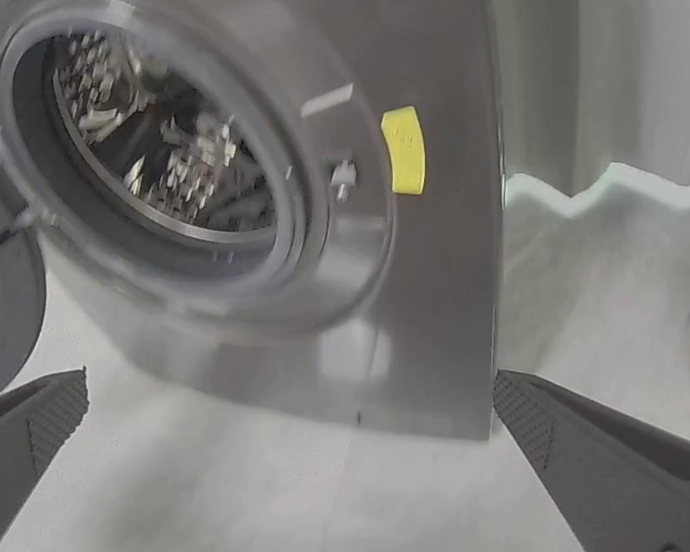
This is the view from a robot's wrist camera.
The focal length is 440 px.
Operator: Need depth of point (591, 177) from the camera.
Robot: 80.5 cm.
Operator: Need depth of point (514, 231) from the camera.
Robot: 84.9 cm.
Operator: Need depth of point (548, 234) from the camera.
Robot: 81.2 cm.
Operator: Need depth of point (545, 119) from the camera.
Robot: 73.3 cm.
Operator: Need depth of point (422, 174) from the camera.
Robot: 26.4 cm.
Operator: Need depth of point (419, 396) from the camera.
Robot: 50.1 cm.
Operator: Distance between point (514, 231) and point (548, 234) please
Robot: 6.6 cm.
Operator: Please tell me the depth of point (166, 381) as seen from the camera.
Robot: 75.4 cm.
